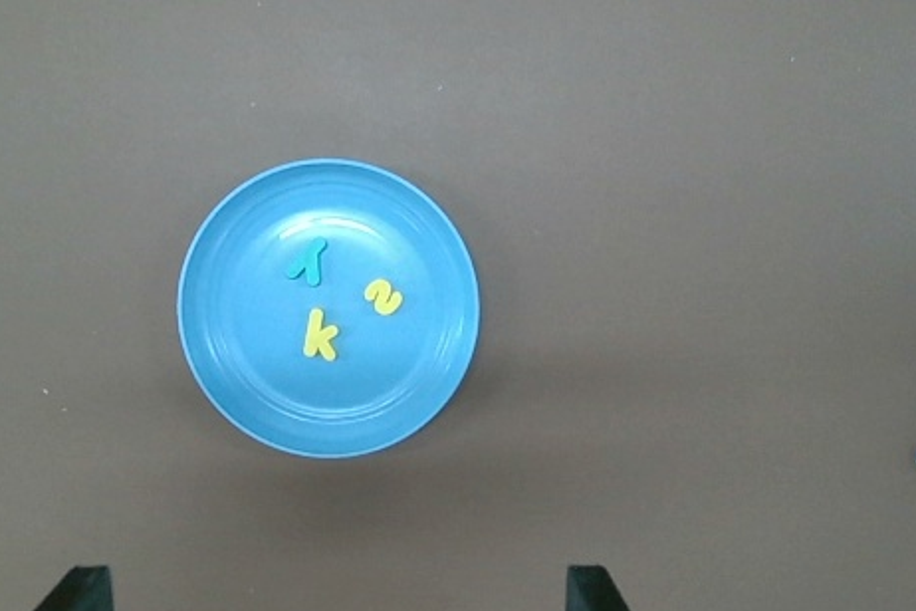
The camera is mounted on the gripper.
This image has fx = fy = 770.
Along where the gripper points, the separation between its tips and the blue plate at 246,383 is 0.36 metres.
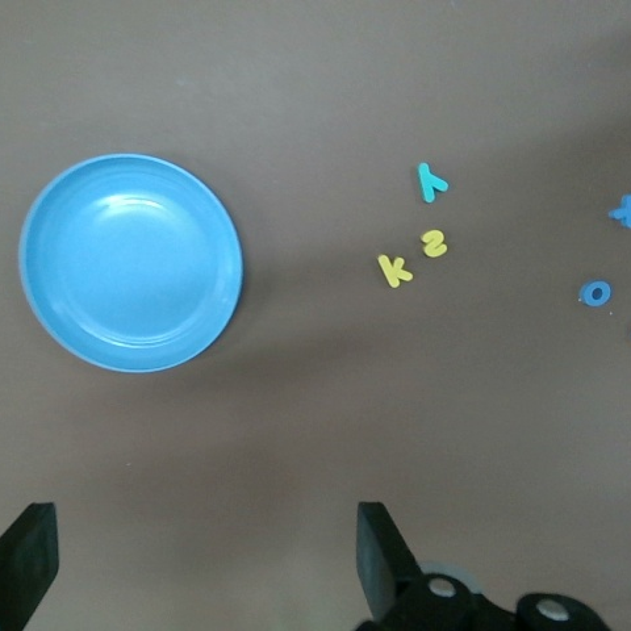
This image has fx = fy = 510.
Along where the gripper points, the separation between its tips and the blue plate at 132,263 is 0.32 metres.
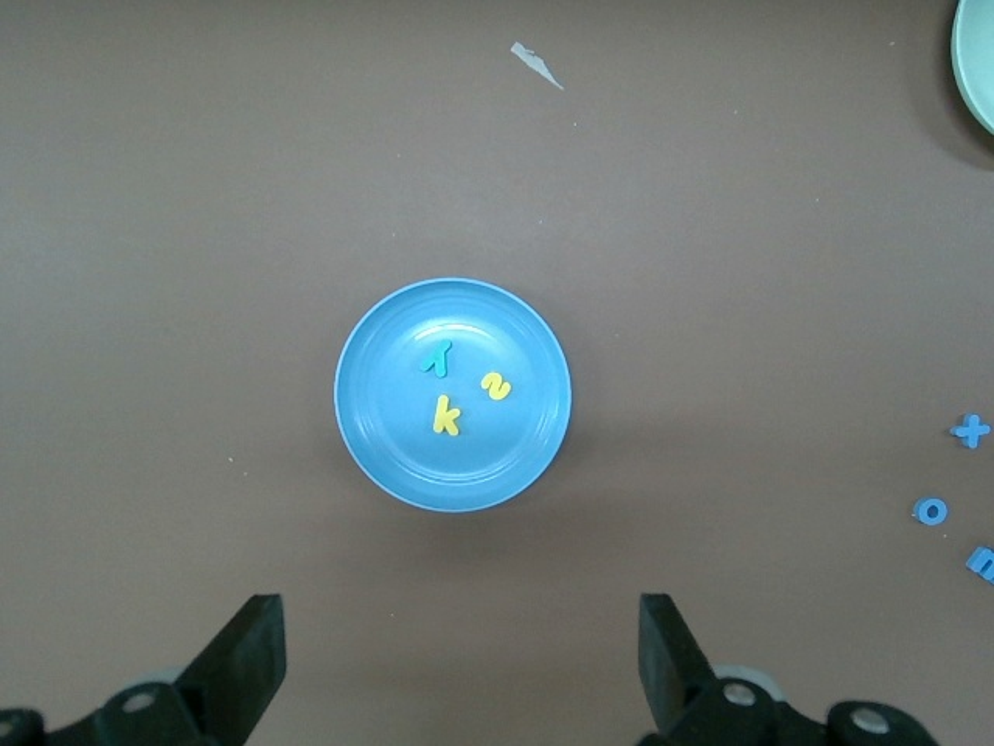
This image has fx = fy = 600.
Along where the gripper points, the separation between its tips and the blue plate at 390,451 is 0.36 metres.
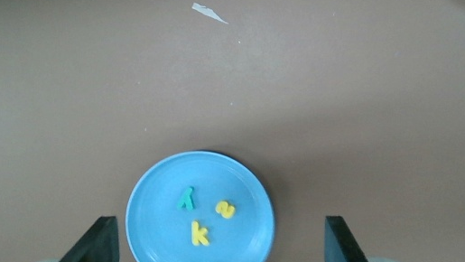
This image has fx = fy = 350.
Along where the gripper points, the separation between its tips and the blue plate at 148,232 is 0.30 metres.
